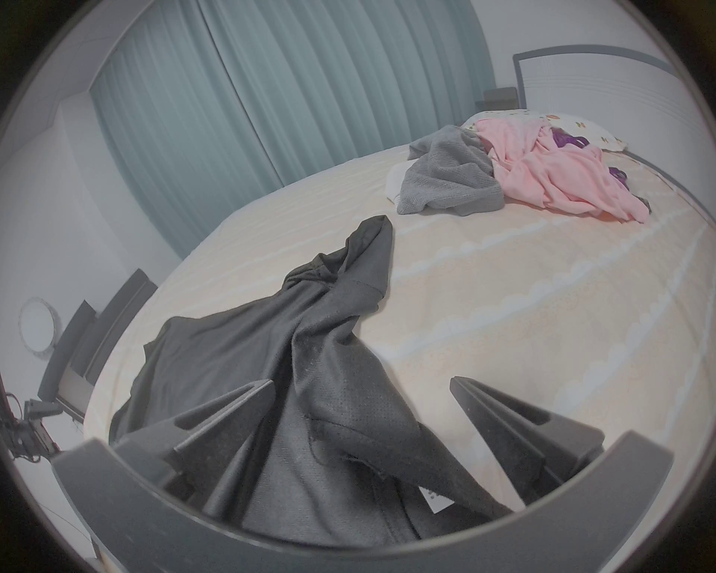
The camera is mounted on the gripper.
Question: Checking: how far is the spot at pixel (310,382) from my camera right now? (in centimetres) A rough figure will do. Return JSON.
Answer: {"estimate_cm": 13}

Question: How far away does the spot at pixel (263,161) sit from the point where this was shot? (in centimetres) A rough figure will do. Return JSON.
Answer: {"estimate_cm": 118}

Question: what is distance between the spot at pixel (222,205) and the spot at pixel (330,316)
(in centimetres) A rough figure will do. Return JSON.
Answer: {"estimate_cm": 185}

Question: The spot at pixel (330,316) is how far from the camera? (in centimetres) A rough figure will do. Return JSON.
Answer: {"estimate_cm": 15}

Question: Work out how far the spot at pixel (379,130) is from the camera's viewpoint. (in centimetres) A rough figure will do. Return JSON.
Answer: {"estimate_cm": 106}

